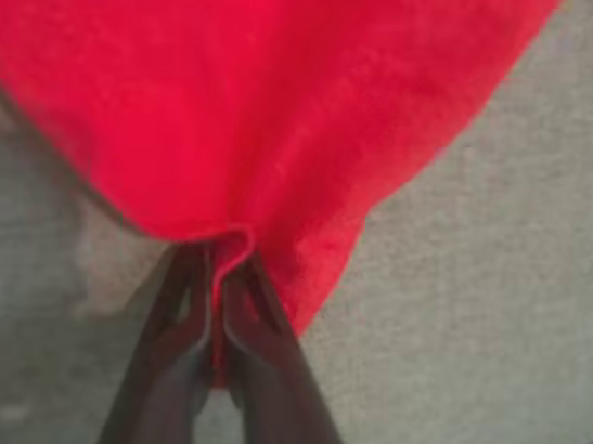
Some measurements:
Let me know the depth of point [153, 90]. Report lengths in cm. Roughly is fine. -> 9
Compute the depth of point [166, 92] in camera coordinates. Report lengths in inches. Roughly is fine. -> 3
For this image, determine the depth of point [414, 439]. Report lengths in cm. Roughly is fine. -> 15
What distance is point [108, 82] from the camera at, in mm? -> 82
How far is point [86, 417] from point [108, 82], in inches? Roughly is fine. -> 2
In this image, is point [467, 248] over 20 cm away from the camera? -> no
